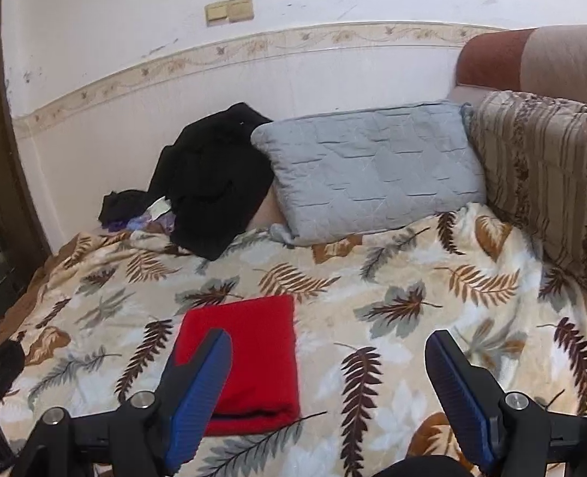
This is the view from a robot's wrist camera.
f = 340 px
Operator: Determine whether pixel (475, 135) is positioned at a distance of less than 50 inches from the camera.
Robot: yes
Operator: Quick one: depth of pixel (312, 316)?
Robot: around 23 inches
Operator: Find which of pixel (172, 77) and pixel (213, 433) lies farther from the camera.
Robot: pixel (172, 77)
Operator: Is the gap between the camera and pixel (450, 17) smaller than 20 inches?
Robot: no
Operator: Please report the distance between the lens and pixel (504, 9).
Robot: around 36 inches
